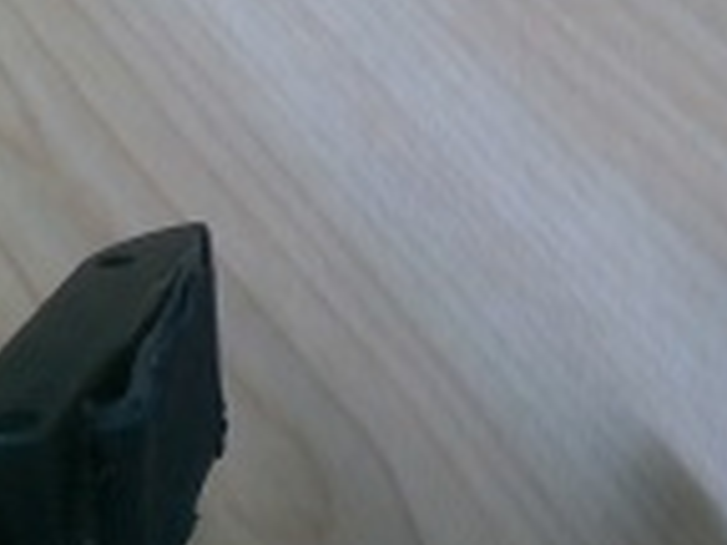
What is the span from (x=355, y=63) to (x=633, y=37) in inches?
1.49

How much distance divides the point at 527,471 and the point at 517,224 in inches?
1.16

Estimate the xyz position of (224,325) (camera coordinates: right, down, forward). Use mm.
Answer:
(-15, 6, 122)

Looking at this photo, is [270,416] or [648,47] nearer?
[270,416]

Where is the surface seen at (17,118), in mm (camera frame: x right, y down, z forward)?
(-39, -18, 130)

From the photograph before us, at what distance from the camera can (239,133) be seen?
0.132m

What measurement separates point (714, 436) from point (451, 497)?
31 mm

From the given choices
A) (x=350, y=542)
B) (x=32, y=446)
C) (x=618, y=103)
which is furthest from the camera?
(x=618, y=103)

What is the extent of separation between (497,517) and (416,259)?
30 millimetres

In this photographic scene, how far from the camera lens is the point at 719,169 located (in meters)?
0.136

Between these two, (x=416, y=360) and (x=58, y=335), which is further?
(x=416, y=360)

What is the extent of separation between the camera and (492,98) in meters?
0.137

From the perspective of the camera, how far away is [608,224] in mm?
132

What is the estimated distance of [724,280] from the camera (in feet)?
0.428

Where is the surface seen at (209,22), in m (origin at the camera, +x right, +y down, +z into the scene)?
(-0.019, -0.031, 0.137)

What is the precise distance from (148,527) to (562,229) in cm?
7.1

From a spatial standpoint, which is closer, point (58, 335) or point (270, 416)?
point (58, 335)

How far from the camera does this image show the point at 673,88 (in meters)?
0.140

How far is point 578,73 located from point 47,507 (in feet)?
0.312

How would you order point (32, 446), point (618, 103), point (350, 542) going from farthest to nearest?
point (618, 103) → point (350, 542) → point (32, 446)

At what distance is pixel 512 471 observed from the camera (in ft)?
0.393

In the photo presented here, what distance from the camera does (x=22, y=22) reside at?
135 mm

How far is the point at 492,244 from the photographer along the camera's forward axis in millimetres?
130
